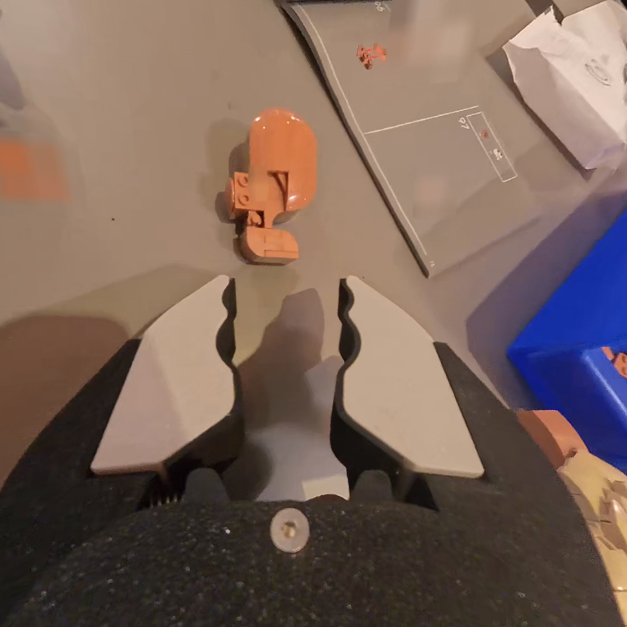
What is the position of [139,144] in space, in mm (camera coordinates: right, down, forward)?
(-83, -80, 146)

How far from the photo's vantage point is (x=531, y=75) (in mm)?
264

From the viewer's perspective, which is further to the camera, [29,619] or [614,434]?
[614,434]

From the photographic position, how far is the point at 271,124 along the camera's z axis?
14.1 cm

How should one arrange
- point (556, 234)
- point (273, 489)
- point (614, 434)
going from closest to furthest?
point (273, 489), point (614, 434), point (556, 234)

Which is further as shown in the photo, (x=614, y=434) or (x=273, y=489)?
(x=614, y=434)

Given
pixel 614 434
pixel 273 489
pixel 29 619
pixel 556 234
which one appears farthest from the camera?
pixel 556 234

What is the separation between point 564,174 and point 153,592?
356 mm

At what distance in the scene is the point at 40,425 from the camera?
0.112 m

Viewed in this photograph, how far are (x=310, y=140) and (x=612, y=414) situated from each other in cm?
18.6

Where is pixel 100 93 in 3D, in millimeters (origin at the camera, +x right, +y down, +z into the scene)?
(-101, -104, 144)

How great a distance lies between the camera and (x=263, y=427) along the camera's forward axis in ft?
0.473

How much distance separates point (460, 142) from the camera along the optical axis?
0.768 ft

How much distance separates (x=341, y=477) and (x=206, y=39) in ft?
0.781

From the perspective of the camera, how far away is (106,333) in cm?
12.6

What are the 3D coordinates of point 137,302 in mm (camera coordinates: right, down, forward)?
(-75, -5, 133)

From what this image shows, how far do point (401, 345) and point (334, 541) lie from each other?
0.181ft

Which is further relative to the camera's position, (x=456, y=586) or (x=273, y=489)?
(x=273, y=489)

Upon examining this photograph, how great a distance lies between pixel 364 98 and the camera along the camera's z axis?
20.4cm

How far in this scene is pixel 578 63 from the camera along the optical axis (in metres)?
0.270

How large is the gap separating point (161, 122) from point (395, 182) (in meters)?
0.134

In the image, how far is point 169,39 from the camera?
0.536 ft

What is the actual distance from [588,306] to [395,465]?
18.2 cm
